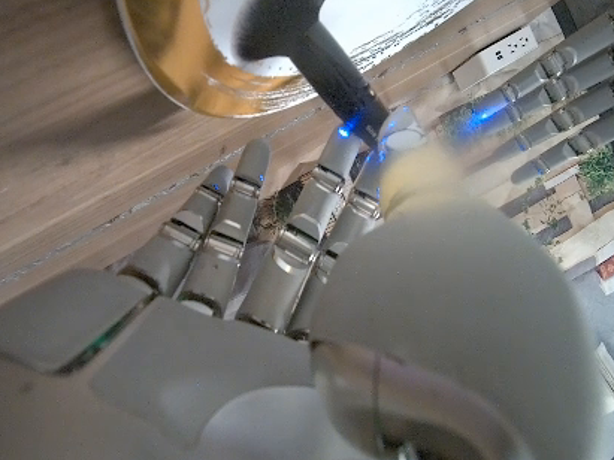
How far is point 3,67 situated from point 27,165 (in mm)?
60

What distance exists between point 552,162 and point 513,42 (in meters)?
0.491

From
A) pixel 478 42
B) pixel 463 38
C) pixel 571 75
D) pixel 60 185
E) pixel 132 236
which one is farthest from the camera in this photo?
pixel 478 42

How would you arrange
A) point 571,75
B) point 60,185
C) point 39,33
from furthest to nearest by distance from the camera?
point 571,75 → point 60,185 → point 39,33

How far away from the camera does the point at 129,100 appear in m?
0.135

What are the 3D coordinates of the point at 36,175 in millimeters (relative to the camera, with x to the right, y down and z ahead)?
(-126, -24, 145)

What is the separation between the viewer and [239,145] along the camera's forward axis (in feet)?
1.000

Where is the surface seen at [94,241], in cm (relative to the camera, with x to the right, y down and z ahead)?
(-21.0, 1.0, 30.9)

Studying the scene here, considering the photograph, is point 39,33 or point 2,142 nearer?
point 39,33

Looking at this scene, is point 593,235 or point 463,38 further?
point 593,235

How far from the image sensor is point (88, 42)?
97 millimetres

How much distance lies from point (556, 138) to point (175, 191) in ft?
1.157

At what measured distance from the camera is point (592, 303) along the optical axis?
77.4 centimetres

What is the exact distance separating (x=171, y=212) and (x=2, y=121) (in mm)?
309

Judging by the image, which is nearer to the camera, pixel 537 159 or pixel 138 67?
pixel 138 67

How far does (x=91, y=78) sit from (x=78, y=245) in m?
0.234

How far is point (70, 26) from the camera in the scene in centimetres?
8.9

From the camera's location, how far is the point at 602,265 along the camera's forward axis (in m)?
0.787

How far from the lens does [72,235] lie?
252 mm

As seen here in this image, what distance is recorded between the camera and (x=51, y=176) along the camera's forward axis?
0.153 m

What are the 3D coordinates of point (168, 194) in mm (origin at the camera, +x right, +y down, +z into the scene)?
(-136, -31, 313)

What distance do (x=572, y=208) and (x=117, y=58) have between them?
0.917 m

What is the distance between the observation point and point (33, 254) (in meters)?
0.242
